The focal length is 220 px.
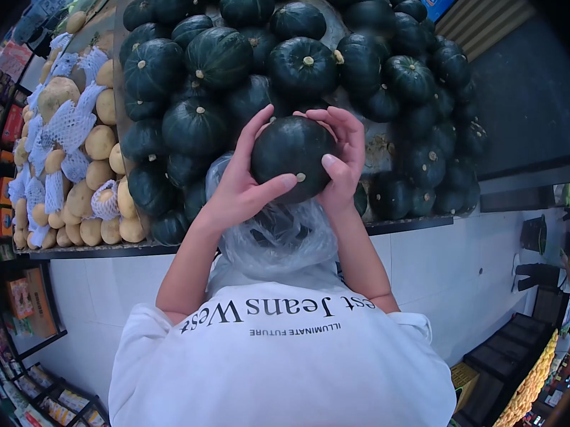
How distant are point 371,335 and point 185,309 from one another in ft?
0.818

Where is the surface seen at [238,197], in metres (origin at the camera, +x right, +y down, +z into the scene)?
(-0.049, -0.017, 0.231)

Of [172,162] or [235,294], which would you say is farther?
[172,162]

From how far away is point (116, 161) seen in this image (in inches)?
11.94

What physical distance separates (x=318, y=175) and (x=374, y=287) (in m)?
0.208

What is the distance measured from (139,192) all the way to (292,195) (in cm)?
24.2

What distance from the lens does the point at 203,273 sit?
29.6cm

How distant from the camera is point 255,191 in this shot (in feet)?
0.737

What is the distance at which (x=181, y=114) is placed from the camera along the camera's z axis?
0.231 meters

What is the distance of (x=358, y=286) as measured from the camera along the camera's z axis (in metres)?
0.319

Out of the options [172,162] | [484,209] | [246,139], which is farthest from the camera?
[484,209]

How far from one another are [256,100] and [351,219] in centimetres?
20.3

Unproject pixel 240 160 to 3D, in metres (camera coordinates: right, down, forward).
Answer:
(-0.046, -0.056, 0.222)

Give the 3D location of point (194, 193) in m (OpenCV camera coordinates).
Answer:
(-0.131, -0.030, 0.301)

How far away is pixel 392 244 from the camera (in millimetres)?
1417

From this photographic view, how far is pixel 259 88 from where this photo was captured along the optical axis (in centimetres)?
26.7

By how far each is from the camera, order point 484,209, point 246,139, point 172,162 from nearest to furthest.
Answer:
point 246,139, point 172,162, point 484,209

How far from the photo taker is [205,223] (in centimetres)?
24.5

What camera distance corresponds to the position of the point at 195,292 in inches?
11.37

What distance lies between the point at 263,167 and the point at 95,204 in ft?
1.123

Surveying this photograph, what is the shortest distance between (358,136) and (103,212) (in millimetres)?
434
